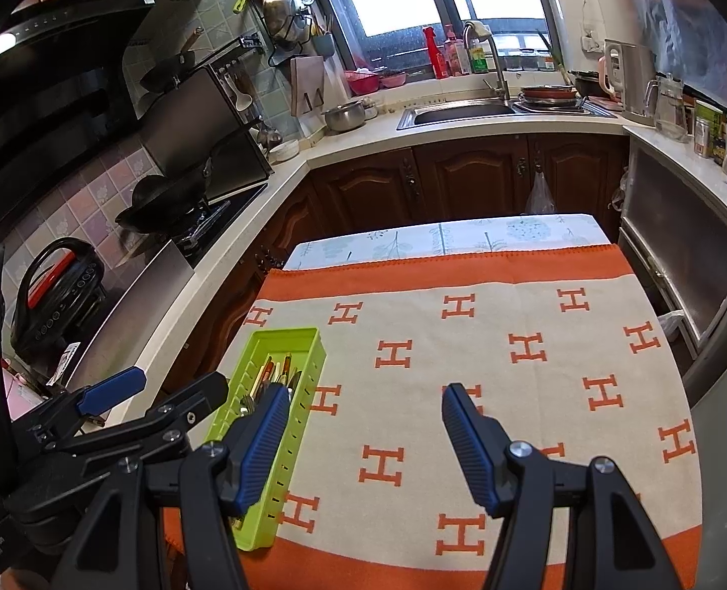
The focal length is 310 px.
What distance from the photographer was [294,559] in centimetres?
22.8

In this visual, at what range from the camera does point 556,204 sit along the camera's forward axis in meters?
0.872

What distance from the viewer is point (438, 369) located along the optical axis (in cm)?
36.3

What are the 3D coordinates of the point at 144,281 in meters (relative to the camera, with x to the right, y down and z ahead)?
(-0.395, -0.028, 0.452)

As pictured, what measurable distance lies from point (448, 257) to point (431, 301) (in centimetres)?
10.7

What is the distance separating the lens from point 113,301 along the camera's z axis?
44.1 centimetres

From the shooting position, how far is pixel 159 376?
407 millimetres

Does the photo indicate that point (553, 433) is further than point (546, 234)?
No

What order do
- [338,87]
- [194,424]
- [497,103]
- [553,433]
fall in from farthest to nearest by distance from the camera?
1. [338,87]
2. [497,103]
3. [553,433]
4. [194,424]

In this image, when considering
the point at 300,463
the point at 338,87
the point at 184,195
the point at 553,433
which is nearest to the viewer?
the point at 553,433

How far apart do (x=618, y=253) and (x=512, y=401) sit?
340 mm

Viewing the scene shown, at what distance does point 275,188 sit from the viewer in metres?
0.805

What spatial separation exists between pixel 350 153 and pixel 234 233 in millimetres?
478

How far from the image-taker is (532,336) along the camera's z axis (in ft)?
1.151

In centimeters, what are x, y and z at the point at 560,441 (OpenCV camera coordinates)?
(20.6, 15.1, 24.5)

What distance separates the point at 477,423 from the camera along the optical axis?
0.292 ft

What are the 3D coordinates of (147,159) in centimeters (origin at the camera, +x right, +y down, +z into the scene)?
(-81.7, -52.5, 86.9)

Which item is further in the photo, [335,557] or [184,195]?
[184,195]

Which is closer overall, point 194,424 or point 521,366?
point 194,424

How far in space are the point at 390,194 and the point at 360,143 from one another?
0.667 feet

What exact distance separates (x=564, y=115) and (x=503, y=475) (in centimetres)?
109.0

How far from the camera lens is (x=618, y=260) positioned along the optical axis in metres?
0.376

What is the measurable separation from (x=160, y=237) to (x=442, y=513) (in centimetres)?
91.3
